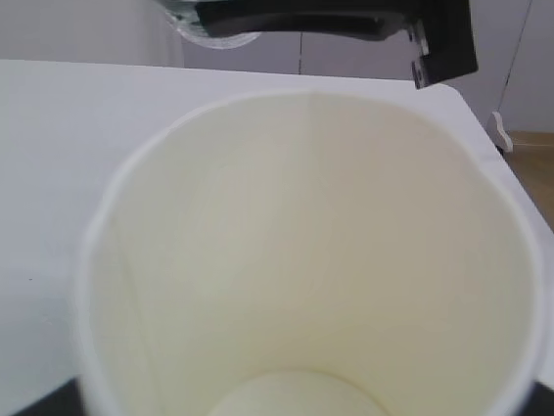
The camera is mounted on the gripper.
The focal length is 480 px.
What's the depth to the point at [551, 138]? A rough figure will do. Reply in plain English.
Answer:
The estimated depth of the point at [551, 138] from the camera is 173 centimetres.
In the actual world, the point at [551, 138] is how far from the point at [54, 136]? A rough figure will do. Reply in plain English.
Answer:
Measured in 3D, the distance from the point at [551, 138] to the point at [54, 136] is 180 centimetres.
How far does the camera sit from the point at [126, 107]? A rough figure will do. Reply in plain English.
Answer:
The estimated depth of the point at [126, 107] from the camera is 43 centimetres.
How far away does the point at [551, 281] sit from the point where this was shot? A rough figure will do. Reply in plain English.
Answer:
The camera sees the point at [551, 281] at a depth of 26 centimetres.
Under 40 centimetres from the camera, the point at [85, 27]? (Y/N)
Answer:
N
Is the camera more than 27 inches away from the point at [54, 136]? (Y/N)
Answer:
N
